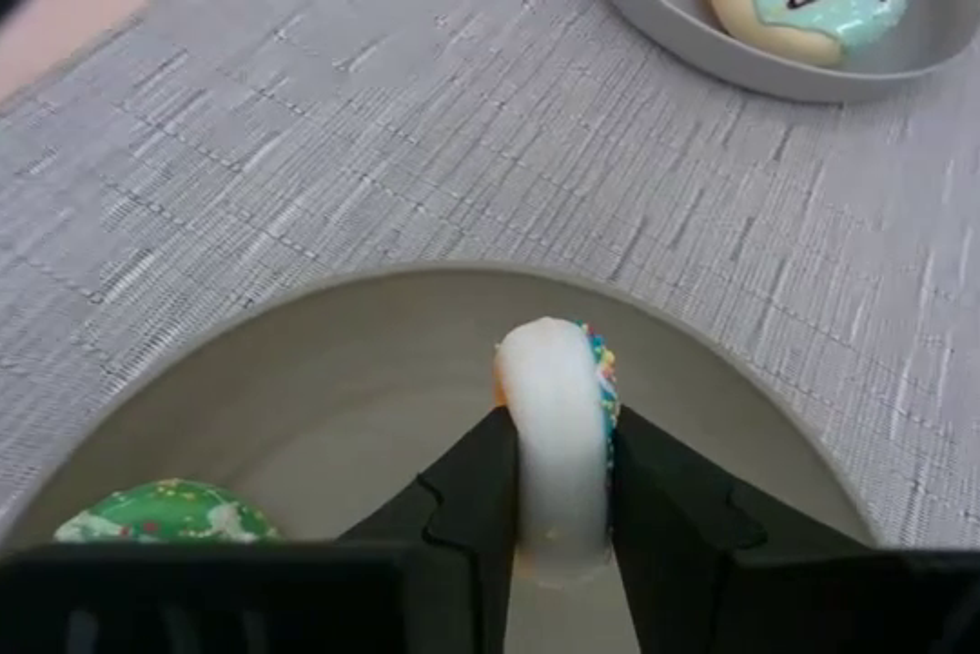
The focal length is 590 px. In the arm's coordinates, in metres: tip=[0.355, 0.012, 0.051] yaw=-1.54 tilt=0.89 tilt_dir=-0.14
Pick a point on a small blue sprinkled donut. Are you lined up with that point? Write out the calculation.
Small blue sprinkled donut: pixel (554, 427)
Where the gripper would land, going straight down: (565, 436)
Error right in the picture ≈ -0.007 m
Error up in the picture ≈ -0.006 m
Picture right, in the arm's axes = (cos(yaw), sin(yaw)) = (cos(-1.54), sin(-1.54)) = (0.031, -1.000)
Picture up, in the arm's axes = (-sin(yaw), cos(yaw)) = (1.000, 0.031)
Move = error right · picture right + error up · picture up = -0.007 · (0.031, -1.000) + (-0.006) · (1.000, 0.031) = (-0.006, 0.007) m
Target = tip + move = (0.355, 0.012) + (-0.006, 0.007) = (0.349, 0.019) m
Distance to move = √((-0.006)² + 0.007²) = 0.009 m
Lined up (within 0.02 m)? 0.009 < 0.02, so yes
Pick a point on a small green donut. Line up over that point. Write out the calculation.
Small green donut: pixel (169, 513)
Where the gripper would land, going straight down: (565, 436)
Error right in the picture ≈ -0.073 m
Error up in the picture ≈ -0.012 m
Picture right, in the arm's axes = (cos(yaw), sin(yaw)) = (cos(-1.54), sin(-1.54)) = (0.031, -1.000)
Picture up, in the arm's axes = (-sin(yaw), cos(yaw)) = (1.000, 0.031)
Move = error right · picture right + error up · picture up = -0.073 · (0.031, -1.000) + (-0.012) · (1.000, 0.031) = (-0.014, 0.073) m
Target = tip + move = (0.355, 0.012) + (-0.014, 0.073) = (0.341, 0.085) m
Distance to move = √((-0.014)² + 0.073²) = 0.074 m
Lined up before moving (within 0.02 m)? 0.074 ≥ 0.02, so no
